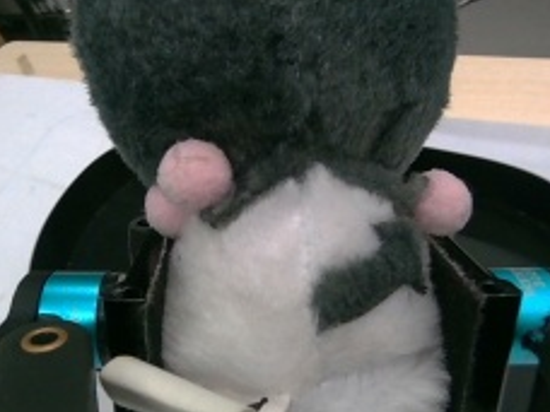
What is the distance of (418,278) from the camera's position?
84 mm

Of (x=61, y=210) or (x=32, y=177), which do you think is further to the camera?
(x=32, y=177)

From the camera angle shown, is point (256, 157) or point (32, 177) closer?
point (256, 157)

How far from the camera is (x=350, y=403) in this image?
0.08 metres

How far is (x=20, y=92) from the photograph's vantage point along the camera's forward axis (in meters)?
0.50

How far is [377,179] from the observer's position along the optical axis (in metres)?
0.08

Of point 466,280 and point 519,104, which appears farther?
point 519,104

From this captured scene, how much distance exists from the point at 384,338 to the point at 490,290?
17 mm

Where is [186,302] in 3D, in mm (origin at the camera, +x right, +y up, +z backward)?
(-14, -15, -81)

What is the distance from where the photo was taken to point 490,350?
0.08m

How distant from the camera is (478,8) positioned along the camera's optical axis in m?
1.33

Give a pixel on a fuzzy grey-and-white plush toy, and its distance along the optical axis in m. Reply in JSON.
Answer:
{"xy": [285, 181], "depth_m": 0.075}

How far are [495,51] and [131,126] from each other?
4.276ft

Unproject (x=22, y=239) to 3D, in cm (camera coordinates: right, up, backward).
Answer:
(-17.9, -2.4, -35.7)

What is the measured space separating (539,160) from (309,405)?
0.22 meters

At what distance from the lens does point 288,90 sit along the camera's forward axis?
0.07 meters

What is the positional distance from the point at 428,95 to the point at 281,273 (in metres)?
0.03

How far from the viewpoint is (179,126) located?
7.2 centimetres
